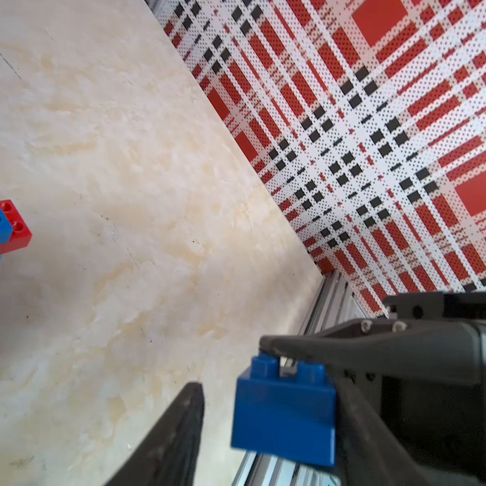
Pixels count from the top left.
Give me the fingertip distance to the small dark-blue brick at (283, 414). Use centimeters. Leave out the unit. 0.9
